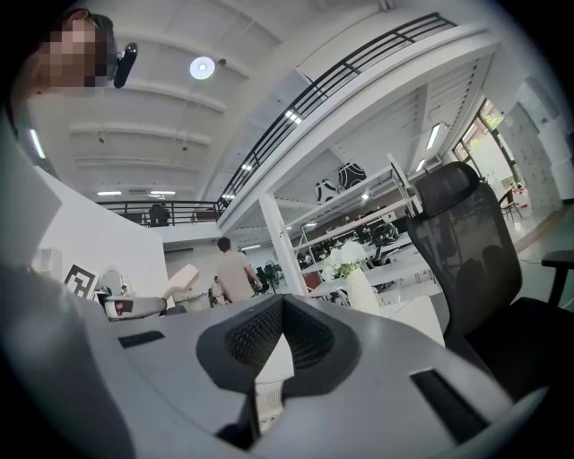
d_depth(point (377, 281), point (360, 269)) ... 114 cm.
camera range to point (217, 130) ... 430 cm.
camera-to-point (179, 260) distance ... 384 cm.
